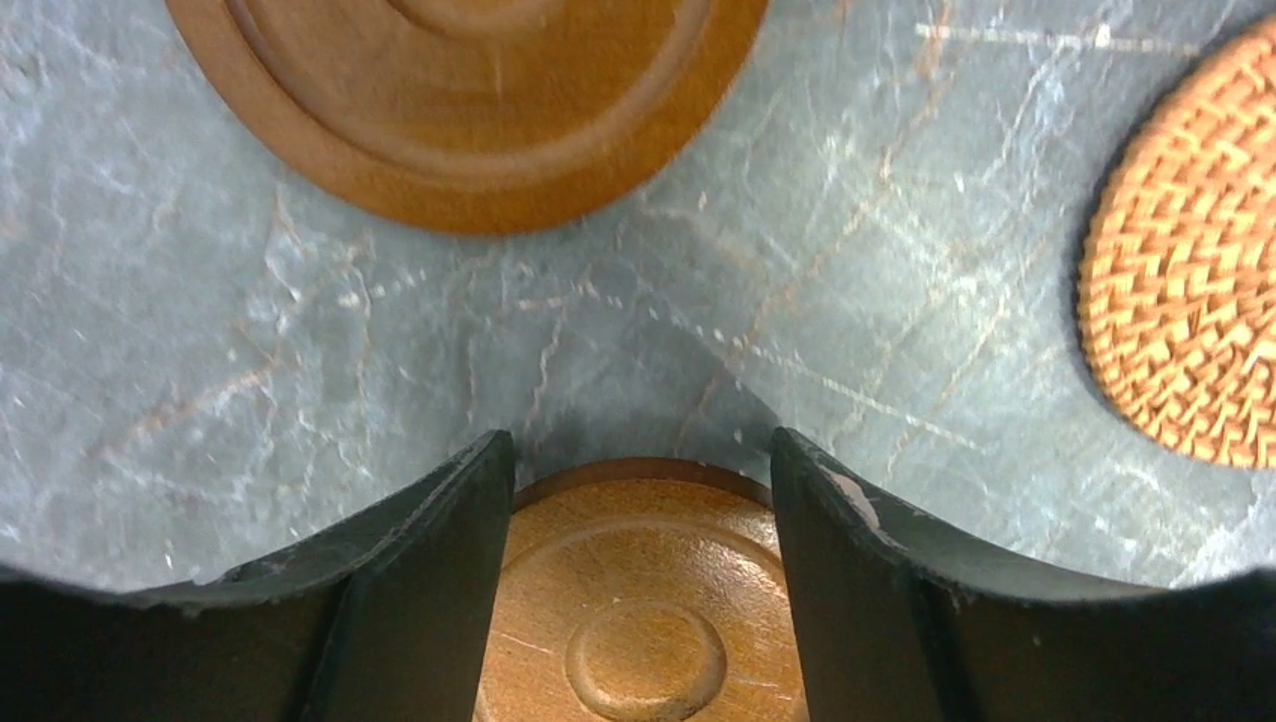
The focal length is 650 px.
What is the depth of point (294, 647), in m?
0.06
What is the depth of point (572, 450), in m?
0.15
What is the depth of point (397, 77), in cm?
12.0
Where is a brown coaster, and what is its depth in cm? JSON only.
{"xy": [1175, 309], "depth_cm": 13.6}
